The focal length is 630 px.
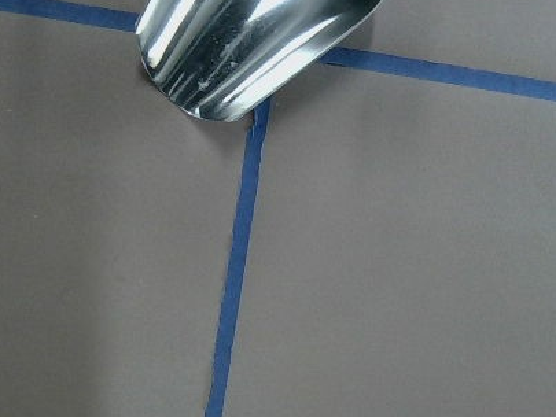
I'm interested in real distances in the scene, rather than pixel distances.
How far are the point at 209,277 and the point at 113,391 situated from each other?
8.5 centimetres

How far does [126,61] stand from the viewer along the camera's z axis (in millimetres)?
338

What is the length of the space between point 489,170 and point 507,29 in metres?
0.077

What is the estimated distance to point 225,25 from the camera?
1.062ft

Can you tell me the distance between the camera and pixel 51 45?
1.094 ft

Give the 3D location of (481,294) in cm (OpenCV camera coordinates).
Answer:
(11.5, 4.9, 36.9)

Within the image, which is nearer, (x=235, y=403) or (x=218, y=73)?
(x=218, y=73)

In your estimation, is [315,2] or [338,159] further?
[338,159]

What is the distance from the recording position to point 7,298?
1.113 feet

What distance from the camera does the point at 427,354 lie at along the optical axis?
0.368 meters

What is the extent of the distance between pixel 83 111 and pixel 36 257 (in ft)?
0.274

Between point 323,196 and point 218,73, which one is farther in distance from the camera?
point 323,196

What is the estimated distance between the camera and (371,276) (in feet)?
1.186

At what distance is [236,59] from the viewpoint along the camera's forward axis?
1.071 ft

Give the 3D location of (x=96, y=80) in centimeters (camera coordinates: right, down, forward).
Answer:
(-9.7, -6.9, 33.7)

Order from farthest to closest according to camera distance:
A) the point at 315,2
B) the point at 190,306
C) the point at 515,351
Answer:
the point at 515,351 > the point at 190,306 > the point at 315,2

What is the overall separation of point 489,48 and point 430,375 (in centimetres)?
18.6

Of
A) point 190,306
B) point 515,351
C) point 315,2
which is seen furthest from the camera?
point 515,351

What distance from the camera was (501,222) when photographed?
0.368 m

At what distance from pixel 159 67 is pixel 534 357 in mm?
268

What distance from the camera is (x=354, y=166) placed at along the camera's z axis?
1.169ft

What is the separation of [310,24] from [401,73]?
0.064 meters

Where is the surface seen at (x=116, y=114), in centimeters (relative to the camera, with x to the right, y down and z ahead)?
(-8.8, -5.1, 34.0)
